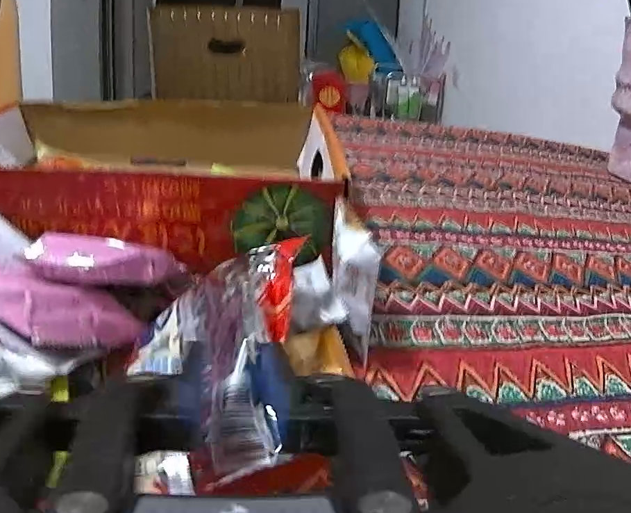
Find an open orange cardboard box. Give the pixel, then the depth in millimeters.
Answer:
(123,210), 300 millimeters

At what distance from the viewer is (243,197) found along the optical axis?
0.301 metres

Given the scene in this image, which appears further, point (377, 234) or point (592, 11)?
point (592, 11)

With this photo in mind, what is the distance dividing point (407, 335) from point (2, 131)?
42.5cm

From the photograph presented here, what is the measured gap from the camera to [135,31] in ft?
13.020

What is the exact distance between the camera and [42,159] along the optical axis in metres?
0.428

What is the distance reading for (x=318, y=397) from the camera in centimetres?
9.7

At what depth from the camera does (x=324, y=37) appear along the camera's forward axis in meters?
2.962

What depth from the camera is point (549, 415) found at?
0.767 feet

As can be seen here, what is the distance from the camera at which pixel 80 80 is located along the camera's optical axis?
2.968 metres

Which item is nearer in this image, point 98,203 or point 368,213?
point 98,203

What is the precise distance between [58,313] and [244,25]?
119.2cm

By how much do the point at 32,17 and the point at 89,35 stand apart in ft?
2.068

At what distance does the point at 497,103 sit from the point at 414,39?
122.4 cm

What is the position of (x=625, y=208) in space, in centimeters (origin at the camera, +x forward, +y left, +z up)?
(54.9, -38.4, 5.2)

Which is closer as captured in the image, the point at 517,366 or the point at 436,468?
the point at 436,468

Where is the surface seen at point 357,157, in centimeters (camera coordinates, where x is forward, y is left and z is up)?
(60.1, -5.0, 11.5)

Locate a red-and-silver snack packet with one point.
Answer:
(241, 336)

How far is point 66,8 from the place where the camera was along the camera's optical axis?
8.420 ft
